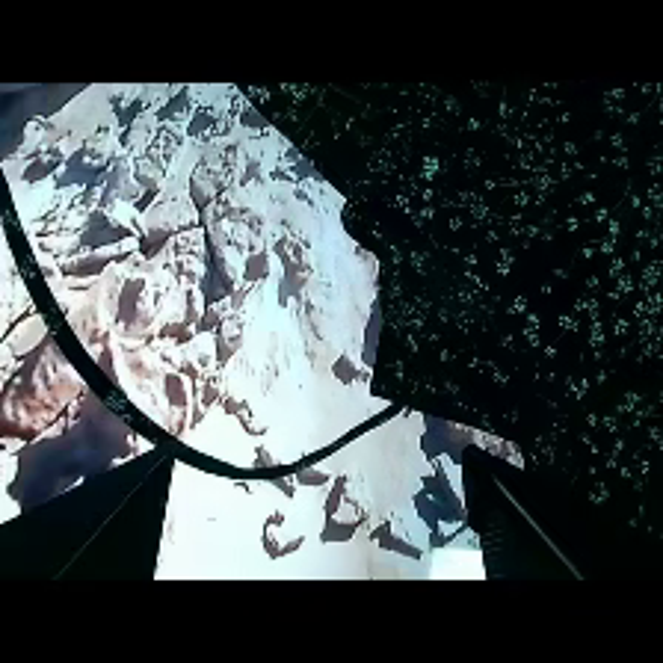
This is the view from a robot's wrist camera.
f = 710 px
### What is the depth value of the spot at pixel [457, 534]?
In this image, the depth of the spot at pixel [457, 534] is roughly 0.392 m.

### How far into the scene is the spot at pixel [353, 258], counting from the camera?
The camera is separated from the spot at pixel [353, 258] by 0.390 m.

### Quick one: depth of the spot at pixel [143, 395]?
Along the camera's viewing axis, the spot at pixel [143, 395] is 0.339 m out.

